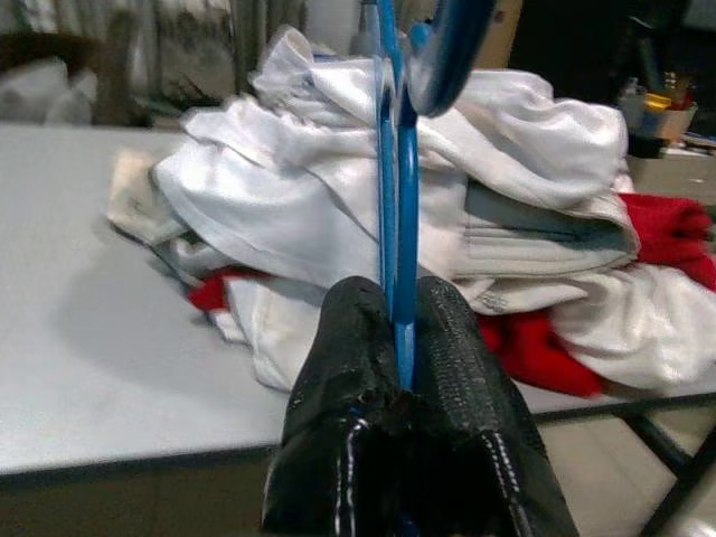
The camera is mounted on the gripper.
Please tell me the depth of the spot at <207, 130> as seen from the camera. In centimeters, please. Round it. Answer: 36 cm
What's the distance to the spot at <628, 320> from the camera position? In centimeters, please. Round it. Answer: 29 cm
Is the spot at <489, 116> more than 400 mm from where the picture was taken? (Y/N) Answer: N
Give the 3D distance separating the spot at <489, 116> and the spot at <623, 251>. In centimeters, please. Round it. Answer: 12 cm
